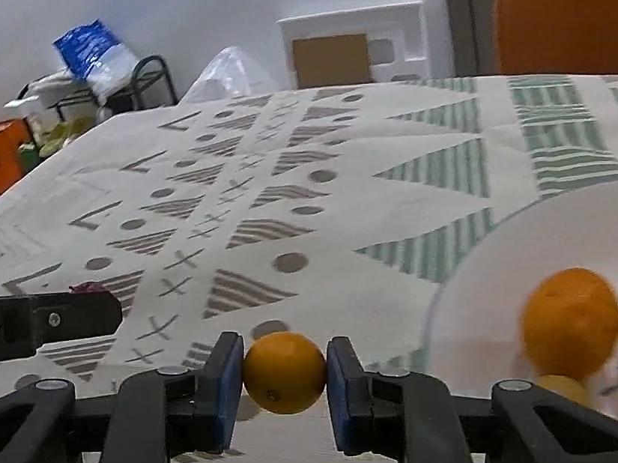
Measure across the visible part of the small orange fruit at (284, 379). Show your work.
Physical size: about 1.9 cm
Opposite edges: (284, 331), (284, 413)
Size in the image = 413 - 331 = 82 px
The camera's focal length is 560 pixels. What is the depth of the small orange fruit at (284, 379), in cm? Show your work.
Distance from the camera = focal length * physical size / size in the image = 560 * 1.9 / 82 = 13.0 cm
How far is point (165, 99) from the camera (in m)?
2.01
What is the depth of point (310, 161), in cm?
39.9
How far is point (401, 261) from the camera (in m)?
0.28
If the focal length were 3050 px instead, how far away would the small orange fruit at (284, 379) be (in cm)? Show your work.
Distance from the camera = focal length * physical size / size in the image = 3050 * 1.9 / 82 = 70.7 cm
